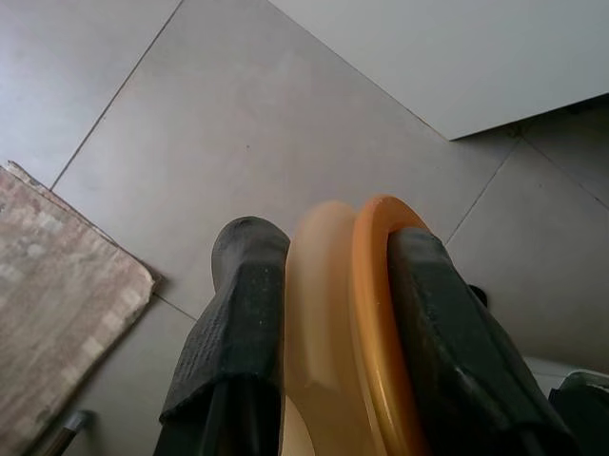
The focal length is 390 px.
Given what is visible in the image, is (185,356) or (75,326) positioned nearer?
(185,356)

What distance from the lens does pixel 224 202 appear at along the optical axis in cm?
62.8

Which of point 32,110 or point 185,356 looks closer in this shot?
point 185,356

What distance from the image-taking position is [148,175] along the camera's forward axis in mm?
613

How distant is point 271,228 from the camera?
0.371ft

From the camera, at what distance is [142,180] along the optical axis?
61.3cm

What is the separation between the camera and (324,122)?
63.4 centimetres

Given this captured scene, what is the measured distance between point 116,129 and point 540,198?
0.735 meters

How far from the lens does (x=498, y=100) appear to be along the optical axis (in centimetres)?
47.8

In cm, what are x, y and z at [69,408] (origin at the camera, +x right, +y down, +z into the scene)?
(-38.4, 29.0, 61.7)

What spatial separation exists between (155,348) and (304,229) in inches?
24.41

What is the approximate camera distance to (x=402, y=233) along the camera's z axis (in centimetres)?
8.8

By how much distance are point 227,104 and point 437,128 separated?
13.78 inches

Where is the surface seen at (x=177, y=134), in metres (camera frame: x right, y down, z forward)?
(-0.209, -0.150, 0.613)

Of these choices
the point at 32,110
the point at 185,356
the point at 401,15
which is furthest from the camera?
the point at 32,110

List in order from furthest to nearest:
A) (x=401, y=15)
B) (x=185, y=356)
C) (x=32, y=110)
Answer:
(x=32, y=110) → (x=401, y=15) → (x=185, y=356)

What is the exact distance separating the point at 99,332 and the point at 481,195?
0.679 meters

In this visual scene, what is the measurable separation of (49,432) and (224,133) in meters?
0.551

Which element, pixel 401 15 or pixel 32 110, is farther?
pixel 32 110

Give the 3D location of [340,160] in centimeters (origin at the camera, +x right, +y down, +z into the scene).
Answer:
(5.3, -11.4, 64.2)

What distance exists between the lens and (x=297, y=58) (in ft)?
2.034

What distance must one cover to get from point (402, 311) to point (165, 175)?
23.90 inches

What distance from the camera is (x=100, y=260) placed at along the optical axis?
23.85 inches
